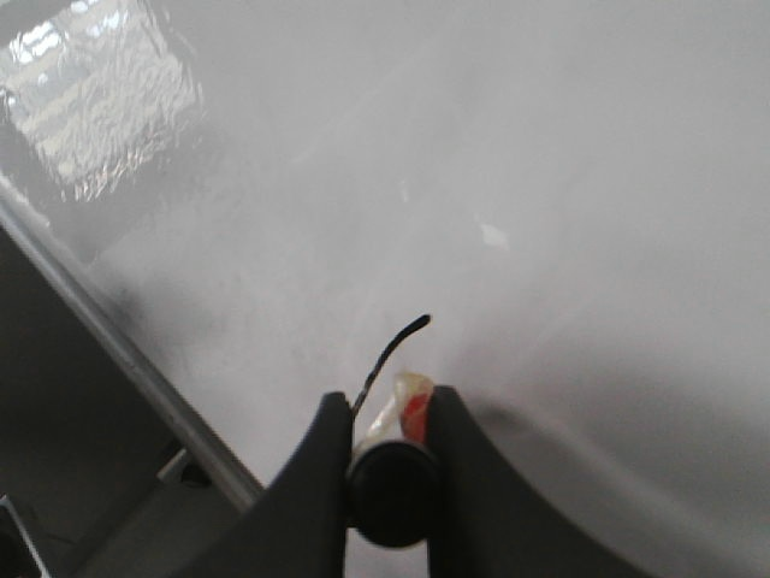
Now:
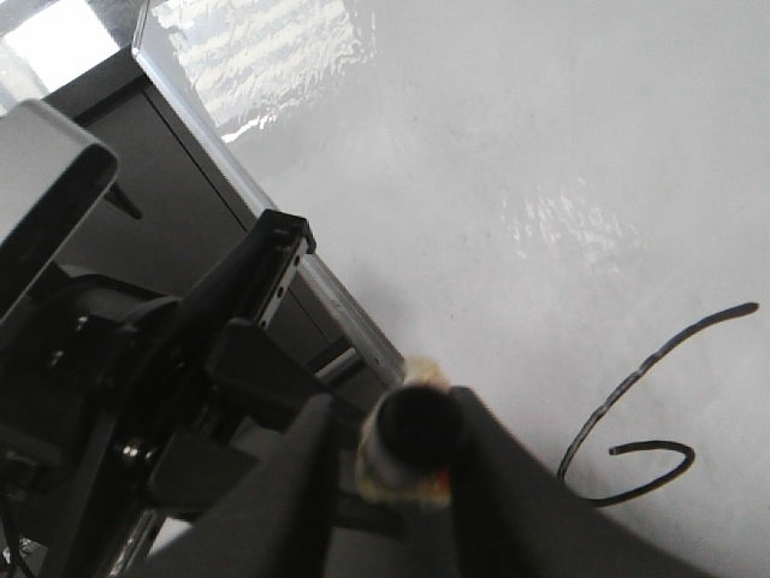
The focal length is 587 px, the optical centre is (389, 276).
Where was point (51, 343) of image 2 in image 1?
moved
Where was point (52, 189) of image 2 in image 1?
moved
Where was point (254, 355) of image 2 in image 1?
moved
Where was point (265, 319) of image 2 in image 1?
moved
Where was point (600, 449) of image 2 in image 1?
hidden
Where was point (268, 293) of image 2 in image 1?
moved
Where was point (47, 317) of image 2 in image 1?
moved
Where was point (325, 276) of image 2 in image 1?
[115, 334]
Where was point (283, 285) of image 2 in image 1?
moved
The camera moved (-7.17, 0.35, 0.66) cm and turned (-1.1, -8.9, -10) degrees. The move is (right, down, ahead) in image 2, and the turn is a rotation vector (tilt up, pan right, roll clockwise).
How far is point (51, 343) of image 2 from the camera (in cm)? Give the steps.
In image 1: it moved, so can't triangulate
Depth by eye: about 18.3 cm
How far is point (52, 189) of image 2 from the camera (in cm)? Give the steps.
In image 1: it moved, so can't triangulate
Depth by eye: about 14.9 cm
